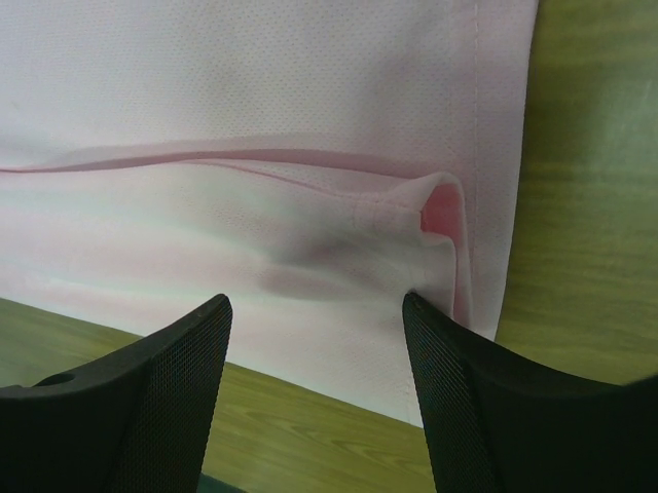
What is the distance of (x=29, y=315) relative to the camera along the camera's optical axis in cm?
32.7

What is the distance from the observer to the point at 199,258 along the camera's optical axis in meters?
0.178

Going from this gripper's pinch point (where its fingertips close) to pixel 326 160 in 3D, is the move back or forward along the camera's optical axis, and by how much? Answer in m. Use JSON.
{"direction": "back", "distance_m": 0.023}

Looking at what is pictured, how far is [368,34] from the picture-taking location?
0.099 meters

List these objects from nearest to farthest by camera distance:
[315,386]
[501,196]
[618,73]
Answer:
[618,73] → [501,196] → [315,386]

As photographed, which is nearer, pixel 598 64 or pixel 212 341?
pixel 598 64

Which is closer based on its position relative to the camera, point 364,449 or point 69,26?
point 69,26

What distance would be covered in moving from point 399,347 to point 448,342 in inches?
2.79

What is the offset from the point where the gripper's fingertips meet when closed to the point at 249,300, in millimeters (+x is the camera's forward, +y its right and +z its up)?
(33, -31, -4)

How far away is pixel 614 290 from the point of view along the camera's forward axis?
0.118 meters

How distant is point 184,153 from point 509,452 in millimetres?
135

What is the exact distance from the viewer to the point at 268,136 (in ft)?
0.421

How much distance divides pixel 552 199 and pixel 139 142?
5.60 inches

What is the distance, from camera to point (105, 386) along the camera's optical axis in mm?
69

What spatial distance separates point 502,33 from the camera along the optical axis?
0.089 metres

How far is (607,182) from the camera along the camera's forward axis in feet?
0.328

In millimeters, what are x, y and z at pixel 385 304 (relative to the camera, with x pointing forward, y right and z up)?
(150, 20, -21)

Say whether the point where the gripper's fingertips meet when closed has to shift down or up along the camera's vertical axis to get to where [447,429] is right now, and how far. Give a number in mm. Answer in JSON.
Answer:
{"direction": "down", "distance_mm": 23}

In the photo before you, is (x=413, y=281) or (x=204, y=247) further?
(x=204, y=247)

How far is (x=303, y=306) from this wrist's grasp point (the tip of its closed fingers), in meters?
0.023

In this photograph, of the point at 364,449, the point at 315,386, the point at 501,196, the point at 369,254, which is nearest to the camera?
the point at 501,196

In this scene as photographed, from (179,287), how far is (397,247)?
0.122 m

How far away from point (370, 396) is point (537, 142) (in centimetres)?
13.8

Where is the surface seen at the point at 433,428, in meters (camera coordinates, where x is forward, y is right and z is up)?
(0.107, 0.027, -0.048)

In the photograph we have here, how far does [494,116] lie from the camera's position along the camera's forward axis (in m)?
0.100

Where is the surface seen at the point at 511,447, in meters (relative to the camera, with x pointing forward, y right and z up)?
(0.060, 0.027, -0.030)
